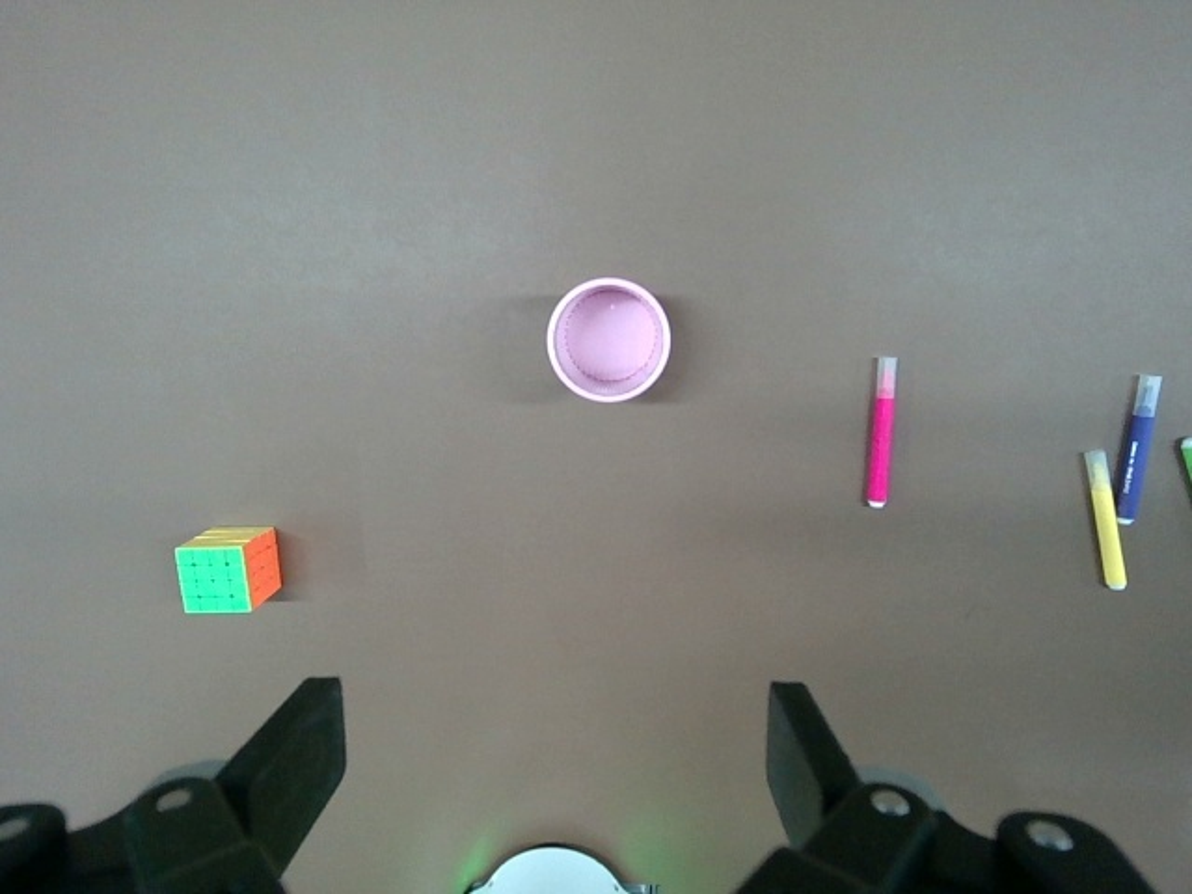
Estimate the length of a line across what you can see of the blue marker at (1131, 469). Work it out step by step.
Real size: about 13.1 cm
Edge pixels: (1122, 524), (1148, 375)
Apparent size = sqrt((1148 - 1122)^2 + (524 - 375)^2) = 151 px
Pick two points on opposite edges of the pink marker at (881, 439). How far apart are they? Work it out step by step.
Real size: about 13.0 cm
Edge pixels: (876, 507), (888, 359)
Apparent size = sqrt((888 - 876)^2 + (507 - 359)^2) = 148 px
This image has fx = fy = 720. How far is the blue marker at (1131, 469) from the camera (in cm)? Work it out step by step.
Depth = focal length * real size / apparent size = 720 * 13.1 / 151 = 62.5 cm
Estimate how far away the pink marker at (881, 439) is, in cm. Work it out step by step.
Depth = focal length * real size / apparent size = 720 * 13.0 / 148 = 63.2 cm
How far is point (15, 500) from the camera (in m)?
0.663
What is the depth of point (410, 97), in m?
0.589
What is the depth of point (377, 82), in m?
0.587
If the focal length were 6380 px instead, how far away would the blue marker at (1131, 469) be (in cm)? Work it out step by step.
Depth = focal length * real size / apparent size = 6380 * 13.1 / 151 = 553.5 cm
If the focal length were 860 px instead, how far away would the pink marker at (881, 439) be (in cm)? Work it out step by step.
Depth = focal length * real size / apparent size = 860 * 13.0 / 148 = 75.5 cm
